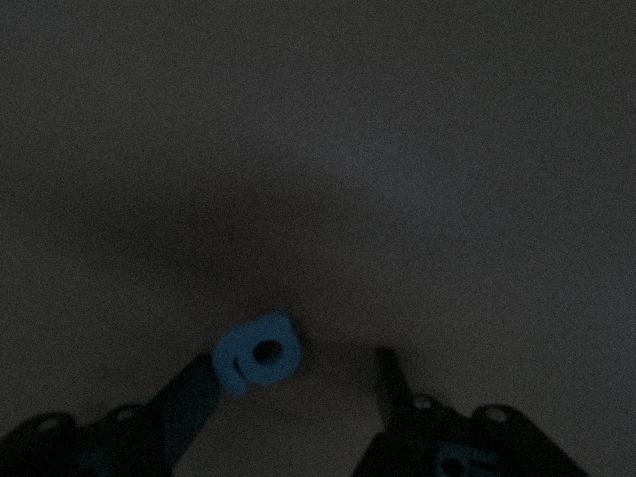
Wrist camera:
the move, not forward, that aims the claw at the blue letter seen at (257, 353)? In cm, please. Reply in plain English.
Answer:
The move is 1 centimeter left and 2 centimeters up.
